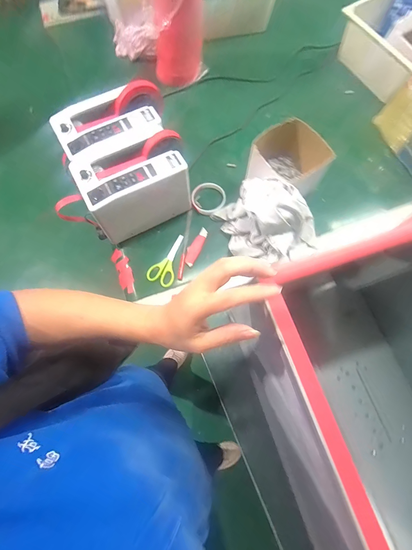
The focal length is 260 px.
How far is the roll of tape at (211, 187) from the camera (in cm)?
63.3
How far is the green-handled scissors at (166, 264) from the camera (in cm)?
60.0
